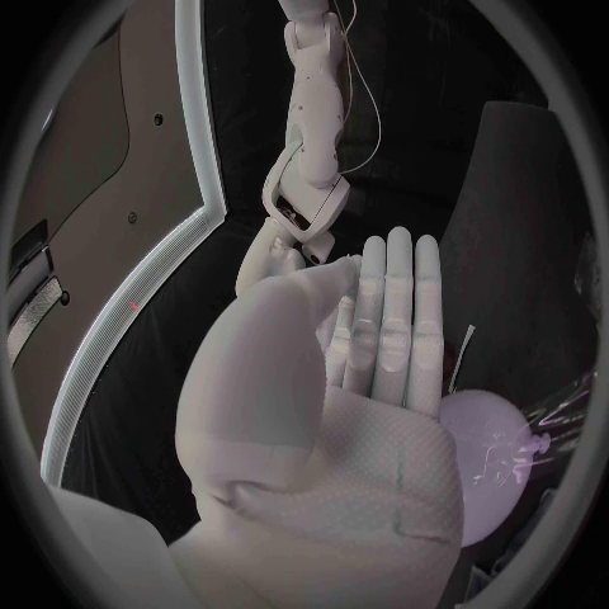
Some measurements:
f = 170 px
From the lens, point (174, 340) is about 82.2 cm away.
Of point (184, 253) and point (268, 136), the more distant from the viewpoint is point (184, 253).
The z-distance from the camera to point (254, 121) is 86.1 cm.
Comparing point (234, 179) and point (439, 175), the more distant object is point (234, 179).
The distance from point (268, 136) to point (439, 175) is 103.3 cm.
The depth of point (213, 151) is 106.3 cm.
